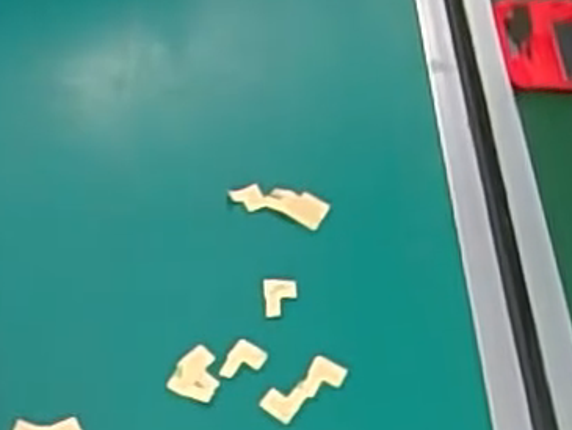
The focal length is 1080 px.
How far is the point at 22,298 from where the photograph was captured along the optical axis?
3.052 ft

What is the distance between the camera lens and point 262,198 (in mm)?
477

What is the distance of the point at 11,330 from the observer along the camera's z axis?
931mm

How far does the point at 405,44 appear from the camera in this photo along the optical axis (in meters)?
0.70
